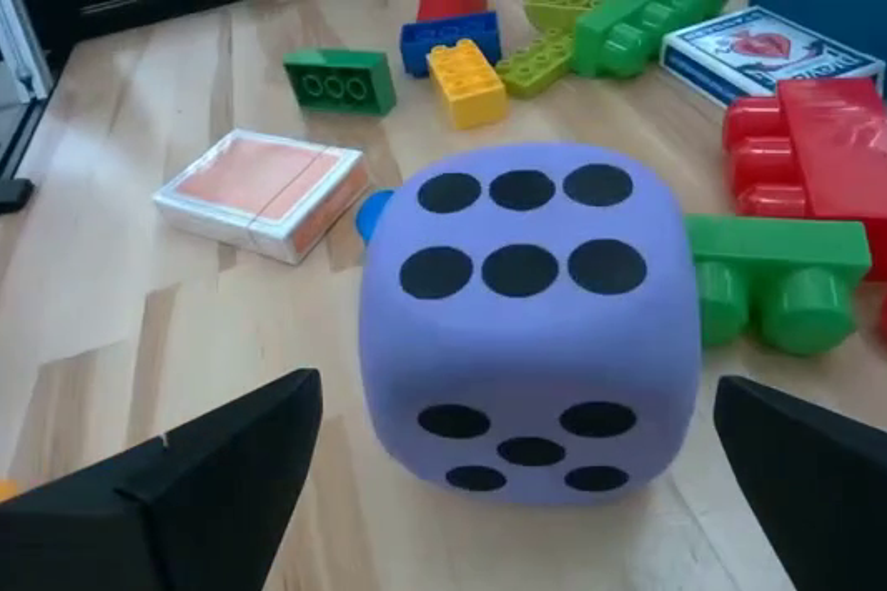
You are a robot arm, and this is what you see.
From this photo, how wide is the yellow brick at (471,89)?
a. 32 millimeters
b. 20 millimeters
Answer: a
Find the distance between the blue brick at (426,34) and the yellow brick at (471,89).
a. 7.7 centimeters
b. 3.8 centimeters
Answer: a
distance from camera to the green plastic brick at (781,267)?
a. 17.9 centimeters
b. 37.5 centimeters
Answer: a
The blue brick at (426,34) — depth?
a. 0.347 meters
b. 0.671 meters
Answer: a
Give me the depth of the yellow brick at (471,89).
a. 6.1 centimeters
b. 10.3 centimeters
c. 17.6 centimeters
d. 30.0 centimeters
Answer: d
